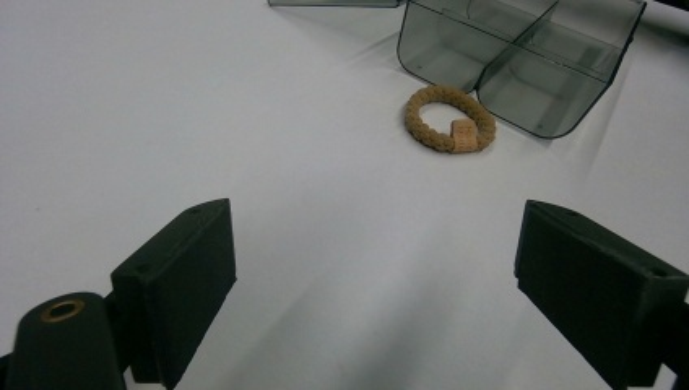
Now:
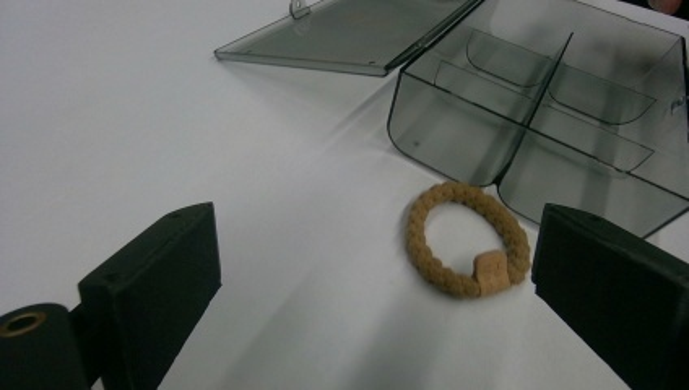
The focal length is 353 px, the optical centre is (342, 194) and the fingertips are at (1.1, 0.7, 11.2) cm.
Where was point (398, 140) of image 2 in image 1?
[407, 63]
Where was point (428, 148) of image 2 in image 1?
[427, 65]
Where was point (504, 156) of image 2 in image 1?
[481, 63]
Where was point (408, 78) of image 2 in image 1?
[414, 5]
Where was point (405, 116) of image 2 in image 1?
[414, 44]
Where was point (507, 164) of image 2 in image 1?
[484, 70]
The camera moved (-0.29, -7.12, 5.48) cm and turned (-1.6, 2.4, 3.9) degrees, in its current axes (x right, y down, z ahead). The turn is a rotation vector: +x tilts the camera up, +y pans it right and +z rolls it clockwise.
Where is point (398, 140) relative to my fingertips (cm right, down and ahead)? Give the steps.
Same point in image 1: (407, 63)
Lens distortion: small
Without the rotation = (407, 63) rotated by (1.6, -2.4, -3.9) degrees = (383, 49)
Parallax in y = 49 - 140 = -91 px
Pixels from centre = 49 - 194 = -145 px
Depth = (focal length * move down - pixels from centre * move ahead) / parallax = (353 * (-7.12) - (-145) * 5.48) / (-91) = (-2513.36 - (-794.6)) / (-91) = -1718.76 / (-91) = 18.9 cm
Right of the camera = (x - centre x) * depth / focal length = (398 - 342) * 18.9 / 353 = 3.0 cm
Down from the camera = (y - centre y) * depth / focal length = (140 - 194) * 18.9 / 353 = -2.9 cm
From the fingertips = (right, down, depth) - fingertips = (3.0, -2.9, 18.9) - (1.1, 0.7, 11.2) = (1.9, -3.6, 7.7) cm
Is that point where the fingertips would close? no
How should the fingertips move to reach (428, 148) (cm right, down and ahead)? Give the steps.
Same point in image 1: (427, 65)
Lens distortion: small
Without the rotation = (427, 65) rotated by (1.6, -2.4, -3.9) degrees = (403, 50)
Parallax in y = 50 - 148 = -98 px
Pixels from centre = 50 - 194 = -144 px
Depth = (focal length * move down - pixels from centre * move ahead) / parallax = (353 * (-7.12) - (-144) * 5.48) / (-98) = (-2513.36 - (-789.12)) / (-98) = -1724.24 / (-98) = 17.6 cm
Right of the camera = (x - centre x) * depth / focal length = (428 - 342) * 17.6 / 353 = 4.3 cm
Down from the camera = (y - centre y) * depth / focal length = (148 - 194) * 17.6 / 353 = -2.3 cm
From the fingertips = (right, down, depth) - fingertips = (4.3, -2.3, 17.6) - (1.1, 0.7, 11.2) = (3.2, -3.0, 6.4) cm
Is that point where the fingertips would close? no
